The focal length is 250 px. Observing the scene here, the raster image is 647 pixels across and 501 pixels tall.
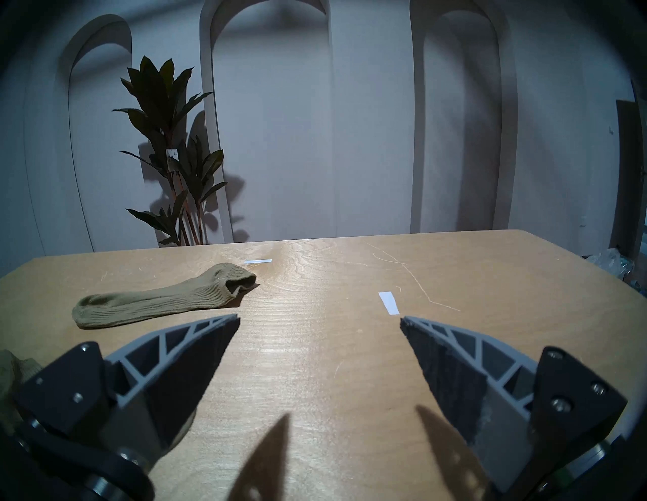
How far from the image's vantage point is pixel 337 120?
1.459m

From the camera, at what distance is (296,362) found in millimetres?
187

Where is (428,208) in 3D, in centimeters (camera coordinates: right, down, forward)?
(82.7, -30.6, 183.7)

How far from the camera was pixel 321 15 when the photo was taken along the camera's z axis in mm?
1389

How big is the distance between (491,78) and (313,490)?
7.801 feet

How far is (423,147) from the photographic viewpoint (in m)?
1.694

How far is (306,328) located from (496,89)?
2.285m

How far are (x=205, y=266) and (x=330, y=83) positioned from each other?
1.638 metres

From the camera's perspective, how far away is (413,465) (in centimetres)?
10.9

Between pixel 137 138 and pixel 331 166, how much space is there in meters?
1.311

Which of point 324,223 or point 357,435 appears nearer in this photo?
point 357,435

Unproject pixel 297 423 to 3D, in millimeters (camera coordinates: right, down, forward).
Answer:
(-13, 106, 139)

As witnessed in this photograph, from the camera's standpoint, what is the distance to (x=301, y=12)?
1.379 m

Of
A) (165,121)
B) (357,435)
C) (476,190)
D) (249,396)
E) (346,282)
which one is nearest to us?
(357,435)

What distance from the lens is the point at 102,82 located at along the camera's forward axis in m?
1.400

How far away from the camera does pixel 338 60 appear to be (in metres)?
1.342

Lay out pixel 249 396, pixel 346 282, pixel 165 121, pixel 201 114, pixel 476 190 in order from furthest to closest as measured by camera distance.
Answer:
pixel 476 190 > pixel 201 114 > pixel 165 121 > pixel 346 282 > pixel 249 396

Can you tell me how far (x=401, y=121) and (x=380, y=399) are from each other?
1661mm

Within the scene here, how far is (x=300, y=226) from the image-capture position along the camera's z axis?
1.848 m

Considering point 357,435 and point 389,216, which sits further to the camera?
point 389,216

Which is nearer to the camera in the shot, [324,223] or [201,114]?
[201,114]

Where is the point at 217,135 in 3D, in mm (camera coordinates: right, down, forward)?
(-702, -774, 1605)

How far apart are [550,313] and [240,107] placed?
6.125 ft
